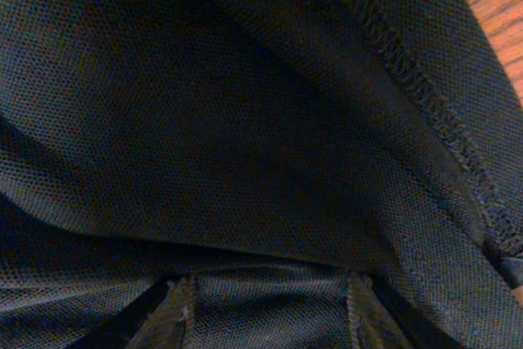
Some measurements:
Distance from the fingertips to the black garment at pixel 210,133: 1.9 inches.
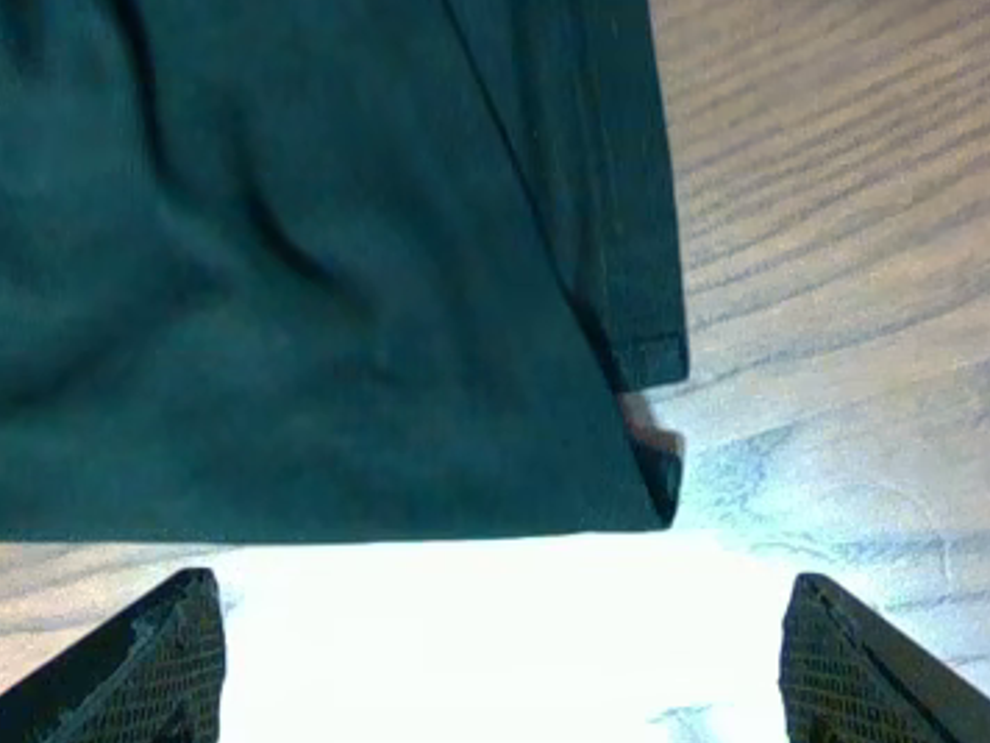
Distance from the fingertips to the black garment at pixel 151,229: 6.8 inches.
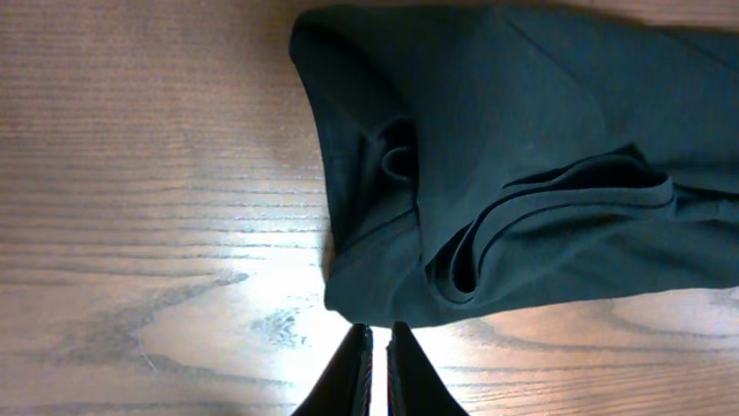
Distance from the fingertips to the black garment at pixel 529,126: 5.1 inches.
